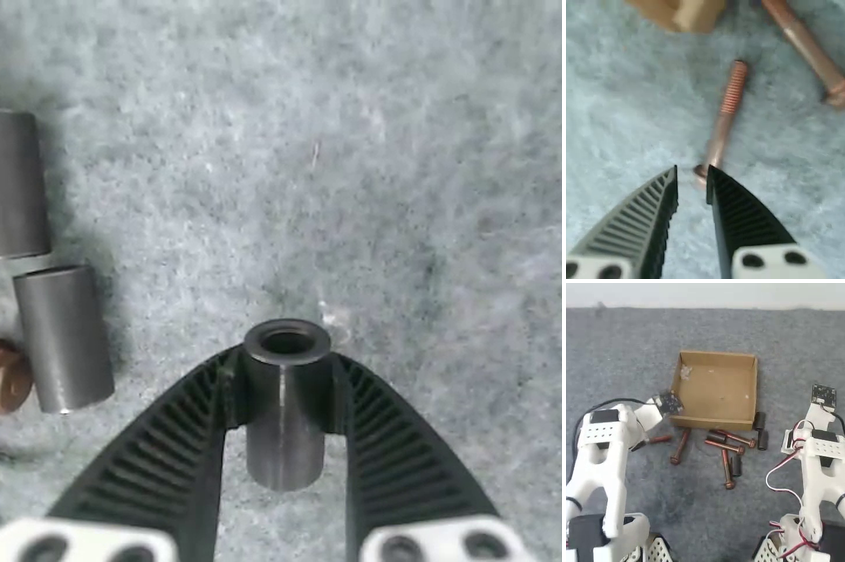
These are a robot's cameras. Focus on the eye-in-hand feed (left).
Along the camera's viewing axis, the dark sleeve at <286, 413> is 11.1 cm out.
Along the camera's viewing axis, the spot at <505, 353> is 13.0 cm out.
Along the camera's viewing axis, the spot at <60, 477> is 15.1 cm out.
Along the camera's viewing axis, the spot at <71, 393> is 13.1 cm out.
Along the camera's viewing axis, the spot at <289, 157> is 12.9 cm out.
